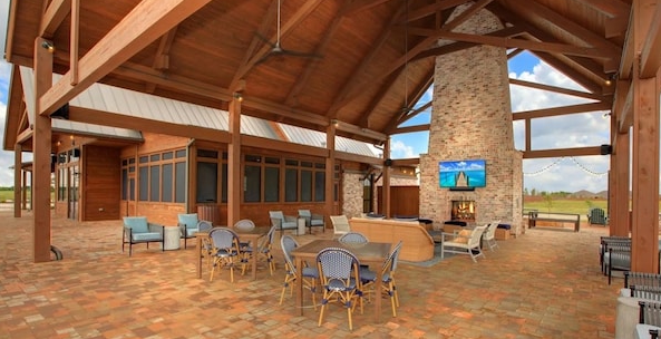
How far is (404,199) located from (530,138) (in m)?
7.13

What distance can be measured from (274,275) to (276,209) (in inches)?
303

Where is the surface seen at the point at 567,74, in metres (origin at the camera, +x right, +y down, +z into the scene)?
(8.53, -3.42, 12.09)

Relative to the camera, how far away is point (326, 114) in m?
13.5

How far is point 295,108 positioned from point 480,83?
269 inches

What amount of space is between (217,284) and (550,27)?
38.4ft

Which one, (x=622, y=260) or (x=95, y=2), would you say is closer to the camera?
(x=622, y=260)

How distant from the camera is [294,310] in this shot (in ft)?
14.5

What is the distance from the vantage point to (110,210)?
48.3ft

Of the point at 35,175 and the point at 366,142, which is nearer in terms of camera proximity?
the point at 35,175

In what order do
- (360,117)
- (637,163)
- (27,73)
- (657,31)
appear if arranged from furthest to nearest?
(360,117)
(27,73)
(637,163)
(657,31)

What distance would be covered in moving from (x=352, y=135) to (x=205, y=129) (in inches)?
387

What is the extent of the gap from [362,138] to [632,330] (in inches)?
614

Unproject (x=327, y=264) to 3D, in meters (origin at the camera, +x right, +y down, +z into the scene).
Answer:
(-0.04, 1.10, 3.95)

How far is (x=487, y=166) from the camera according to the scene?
12155mm

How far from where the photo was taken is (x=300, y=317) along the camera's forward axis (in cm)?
419

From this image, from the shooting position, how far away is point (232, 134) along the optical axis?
9958mm

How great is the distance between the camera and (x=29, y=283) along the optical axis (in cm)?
553

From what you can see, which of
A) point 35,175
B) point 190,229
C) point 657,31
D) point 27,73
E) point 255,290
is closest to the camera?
point 657,31

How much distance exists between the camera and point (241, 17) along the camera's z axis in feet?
30.3

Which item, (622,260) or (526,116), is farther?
(526,116)

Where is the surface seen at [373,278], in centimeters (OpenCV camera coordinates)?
(55, 137, 432)

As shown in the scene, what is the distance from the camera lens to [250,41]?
9.85 m
